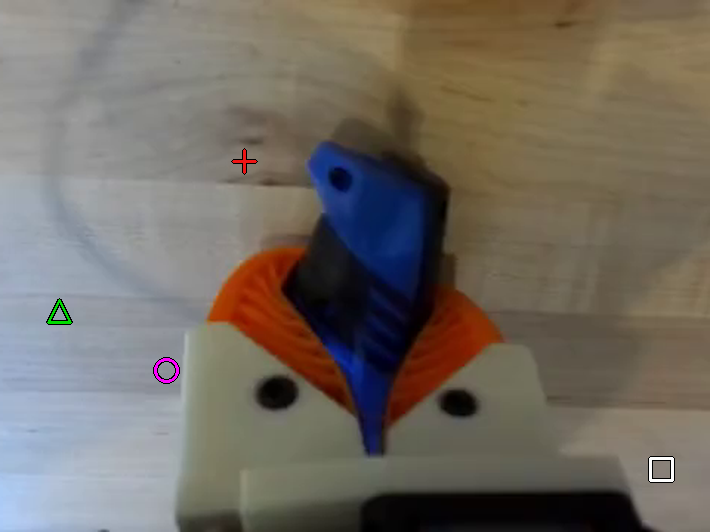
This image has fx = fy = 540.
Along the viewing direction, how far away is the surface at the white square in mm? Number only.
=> 248
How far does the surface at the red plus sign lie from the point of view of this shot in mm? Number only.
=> 183
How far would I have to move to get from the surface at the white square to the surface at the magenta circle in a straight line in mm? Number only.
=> 225
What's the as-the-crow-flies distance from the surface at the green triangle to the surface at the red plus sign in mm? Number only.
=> 94
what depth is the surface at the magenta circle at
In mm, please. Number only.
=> 220
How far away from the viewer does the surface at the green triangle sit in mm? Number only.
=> 207
